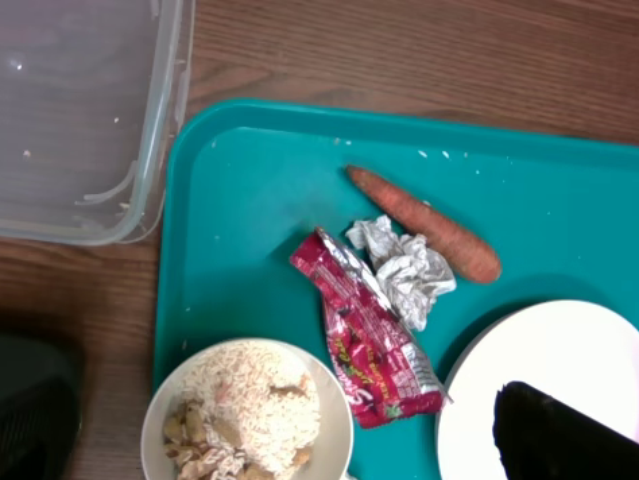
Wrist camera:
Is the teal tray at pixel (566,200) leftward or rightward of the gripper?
Right.
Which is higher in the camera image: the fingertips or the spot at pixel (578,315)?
The spot at pixel (578,315).
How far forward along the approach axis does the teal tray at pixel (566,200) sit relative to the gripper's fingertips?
Roughly 9.5 inches.
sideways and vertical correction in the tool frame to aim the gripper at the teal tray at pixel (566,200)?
Right by 8.3 inches; down by 1.7 inches.
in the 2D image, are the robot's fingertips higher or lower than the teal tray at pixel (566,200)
Lower.
